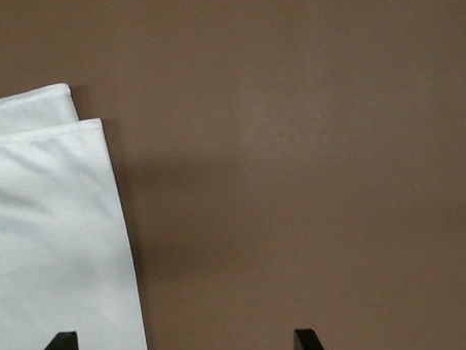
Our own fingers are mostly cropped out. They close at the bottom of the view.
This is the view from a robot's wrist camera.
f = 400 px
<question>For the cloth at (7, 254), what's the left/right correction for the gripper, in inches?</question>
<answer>8 in to the left</answer>
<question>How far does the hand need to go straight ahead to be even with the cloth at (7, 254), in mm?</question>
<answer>251 mm</answer>
